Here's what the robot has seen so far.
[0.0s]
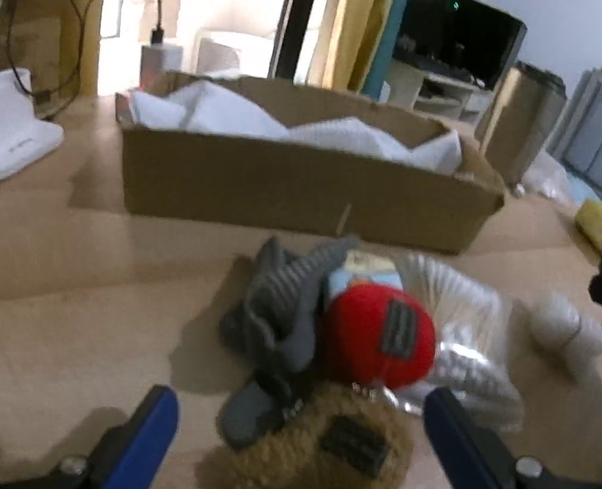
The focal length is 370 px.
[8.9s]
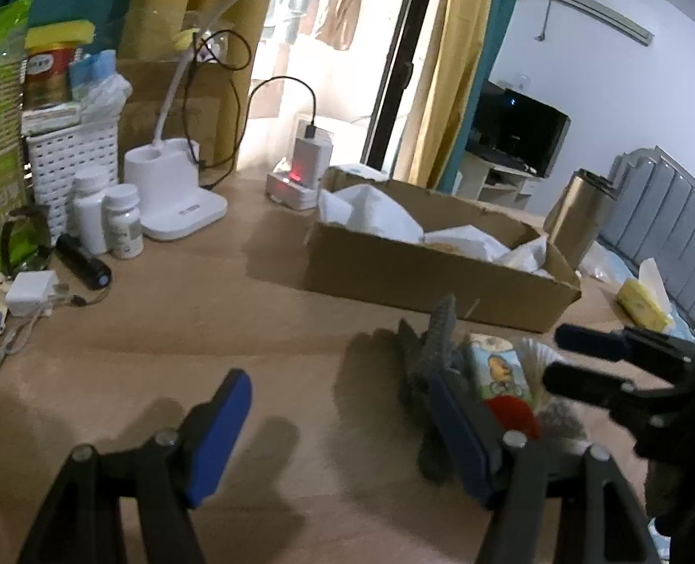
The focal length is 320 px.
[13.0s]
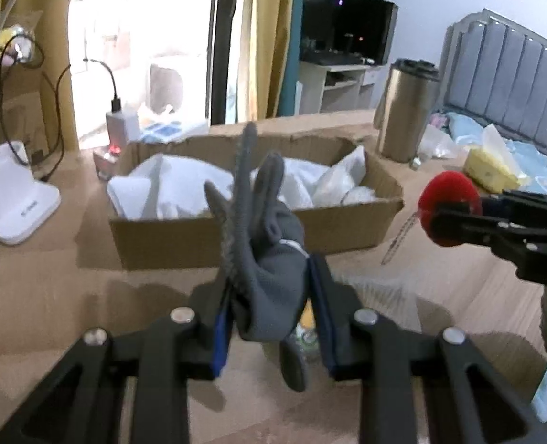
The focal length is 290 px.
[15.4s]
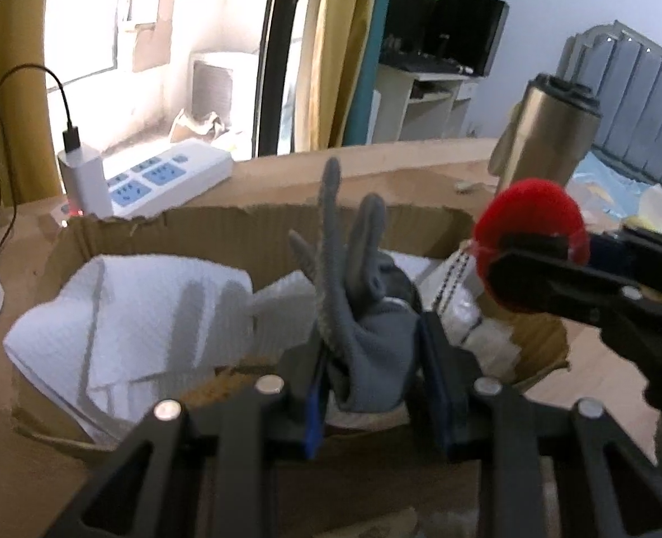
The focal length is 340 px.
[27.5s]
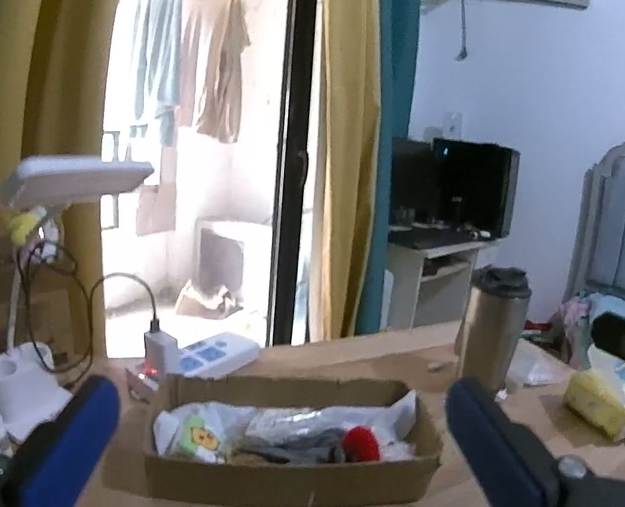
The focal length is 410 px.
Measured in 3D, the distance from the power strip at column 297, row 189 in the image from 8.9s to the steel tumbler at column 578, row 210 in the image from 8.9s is 419 mm.
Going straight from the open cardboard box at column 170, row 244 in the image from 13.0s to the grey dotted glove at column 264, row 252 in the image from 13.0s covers 140 mm.
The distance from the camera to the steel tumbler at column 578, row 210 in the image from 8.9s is 385 mm.
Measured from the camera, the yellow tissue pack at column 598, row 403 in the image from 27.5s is 412 mm away.
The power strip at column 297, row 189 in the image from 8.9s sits 360 mm from the camera.
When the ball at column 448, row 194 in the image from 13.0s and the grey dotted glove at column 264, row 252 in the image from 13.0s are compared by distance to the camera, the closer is the grey dotted glove.
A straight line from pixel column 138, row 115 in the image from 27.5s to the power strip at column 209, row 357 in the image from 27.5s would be 1396 mm long.
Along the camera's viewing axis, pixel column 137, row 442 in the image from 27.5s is 370 mm out.
